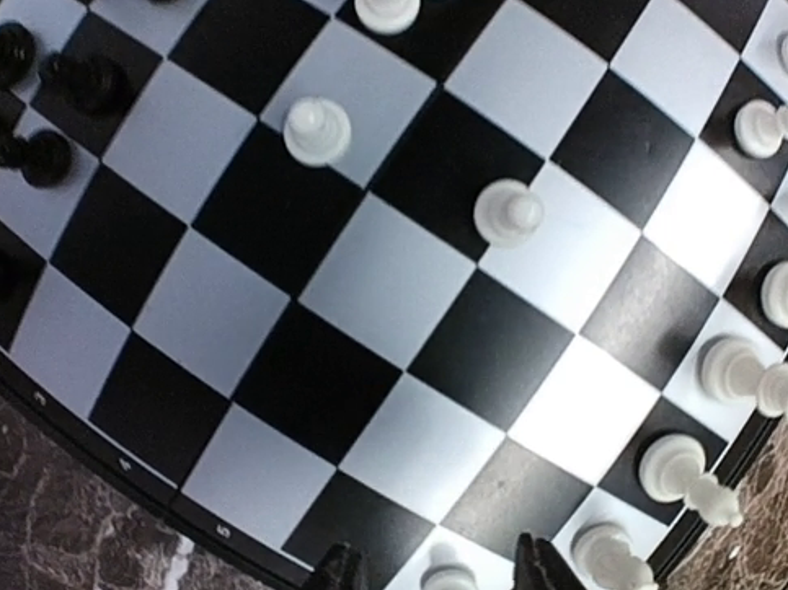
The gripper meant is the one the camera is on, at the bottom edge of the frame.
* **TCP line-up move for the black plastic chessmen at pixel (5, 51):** Left 117 millimetres / up 95 millimetres.
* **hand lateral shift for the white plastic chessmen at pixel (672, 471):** Right 63 millimetres.
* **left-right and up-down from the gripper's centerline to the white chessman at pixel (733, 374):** Right 78 millimetres / up 8 millimetres.
